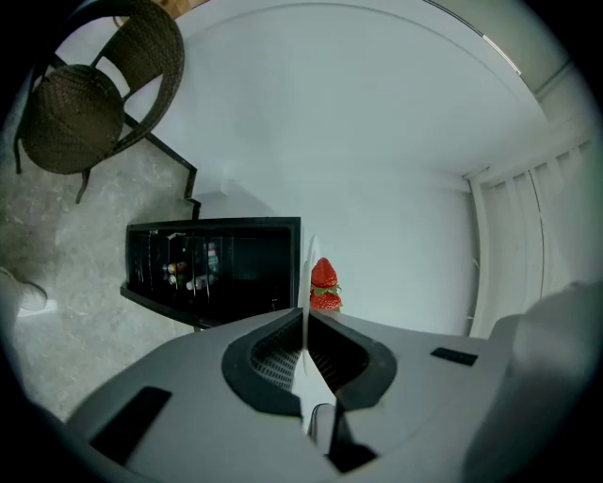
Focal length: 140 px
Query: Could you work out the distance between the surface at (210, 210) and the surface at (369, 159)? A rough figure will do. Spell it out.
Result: one hundred thirty-four centimetres
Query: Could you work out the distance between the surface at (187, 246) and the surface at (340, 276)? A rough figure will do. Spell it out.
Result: one hundred five centimetres
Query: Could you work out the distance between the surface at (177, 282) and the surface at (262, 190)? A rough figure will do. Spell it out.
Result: eighty-four centimetres
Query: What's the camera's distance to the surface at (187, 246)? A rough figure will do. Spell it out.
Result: seventy-seven centimetres
